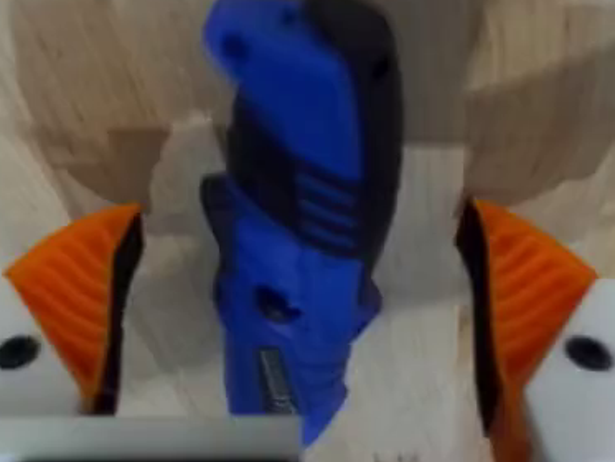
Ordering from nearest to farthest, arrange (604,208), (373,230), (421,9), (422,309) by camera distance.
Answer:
(421,9) < (373,230) < (604,208) < (422,309)

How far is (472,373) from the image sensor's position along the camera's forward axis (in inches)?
11.18

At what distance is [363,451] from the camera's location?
0.342 metres

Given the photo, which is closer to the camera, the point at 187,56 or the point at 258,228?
the point at 187,56

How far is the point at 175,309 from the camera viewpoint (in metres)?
0.251

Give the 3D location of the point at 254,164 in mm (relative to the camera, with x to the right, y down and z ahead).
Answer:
(-16, -20, 178)

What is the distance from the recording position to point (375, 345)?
0.268 metres

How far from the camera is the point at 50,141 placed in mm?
188

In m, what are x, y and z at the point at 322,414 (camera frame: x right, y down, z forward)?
(0.005, 0.069, 0.233)

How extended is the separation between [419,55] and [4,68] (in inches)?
4.70

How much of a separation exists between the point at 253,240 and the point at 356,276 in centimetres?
3.6

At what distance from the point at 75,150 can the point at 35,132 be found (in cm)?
1.3

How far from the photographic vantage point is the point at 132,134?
0.187 meters

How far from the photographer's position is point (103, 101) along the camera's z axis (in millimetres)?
178

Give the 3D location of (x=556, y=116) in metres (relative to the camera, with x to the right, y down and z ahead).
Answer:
(0.074, -0.035, 0.182)

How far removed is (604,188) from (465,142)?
5.2 cm

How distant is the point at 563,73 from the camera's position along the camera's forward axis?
6.75 inches

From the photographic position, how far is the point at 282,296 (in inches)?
7.81

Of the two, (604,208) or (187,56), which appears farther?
(604,208)

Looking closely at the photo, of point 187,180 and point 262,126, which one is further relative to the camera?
point 187,180

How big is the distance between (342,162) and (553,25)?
0.220ft

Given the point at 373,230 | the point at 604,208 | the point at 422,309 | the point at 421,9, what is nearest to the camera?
the point at 421,9

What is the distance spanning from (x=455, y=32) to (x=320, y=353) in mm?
114
